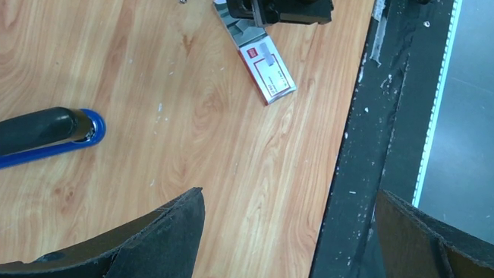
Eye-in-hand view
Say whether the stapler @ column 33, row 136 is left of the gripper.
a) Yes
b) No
a
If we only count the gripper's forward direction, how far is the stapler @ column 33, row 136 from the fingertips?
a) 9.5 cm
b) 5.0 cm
a
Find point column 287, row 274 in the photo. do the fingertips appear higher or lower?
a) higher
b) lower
a
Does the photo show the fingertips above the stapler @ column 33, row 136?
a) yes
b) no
b
